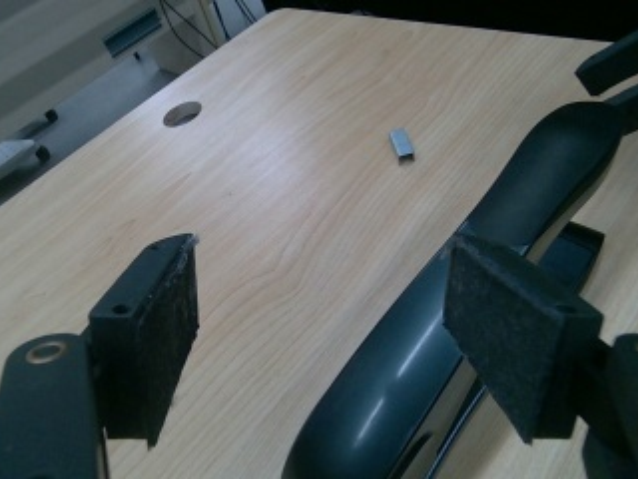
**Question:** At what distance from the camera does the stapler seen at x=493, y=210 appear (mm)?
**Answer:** It's 186mm away.

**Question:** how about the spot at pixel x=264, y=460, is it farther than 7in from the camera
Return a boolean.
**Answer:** True

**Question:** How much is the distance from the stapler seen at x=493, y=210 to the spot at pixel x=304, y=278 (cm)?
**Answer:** Looks like 14.9cm.

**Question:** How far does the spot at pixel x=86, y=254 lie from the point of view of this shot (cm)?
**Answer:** It's about 36.8cm away.

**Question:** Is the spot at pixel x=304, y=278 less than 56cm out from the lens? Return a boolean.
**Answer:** True

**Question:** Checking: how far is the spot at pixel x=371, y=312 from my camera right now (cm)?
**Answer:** 27.7cm from the camera.

